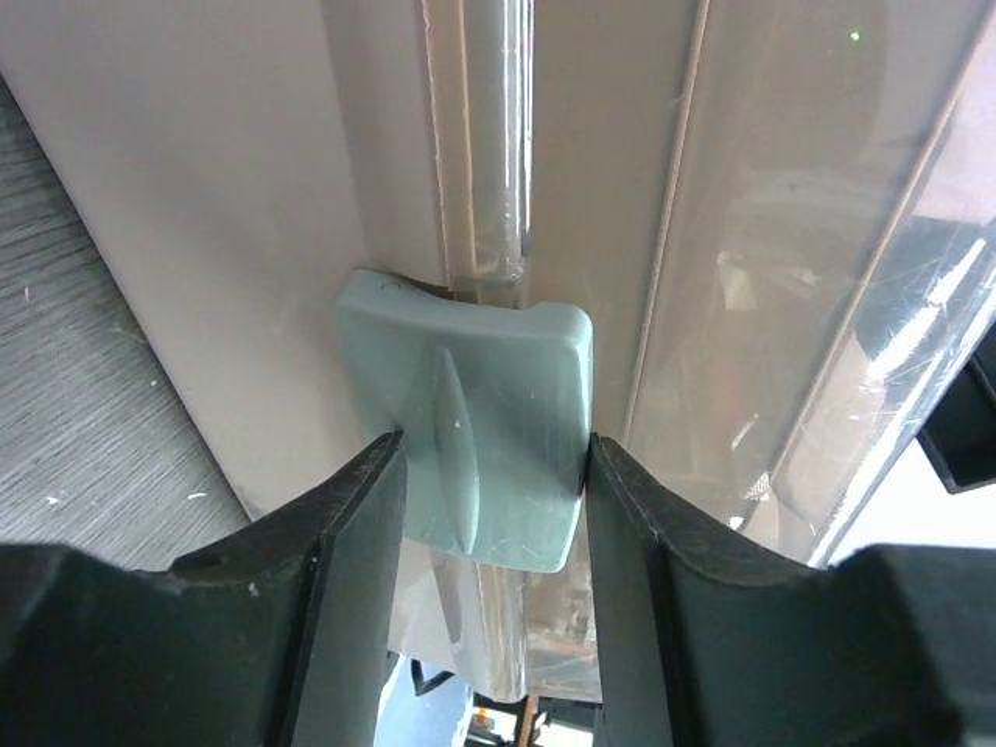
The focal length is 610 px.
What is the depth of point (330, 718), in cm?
8.5
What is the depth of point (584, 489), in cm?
14.4
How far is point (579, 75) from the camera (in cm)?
10.1
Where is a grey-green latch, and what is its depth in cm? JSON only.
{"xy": [486, 385], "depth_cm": 12.3}
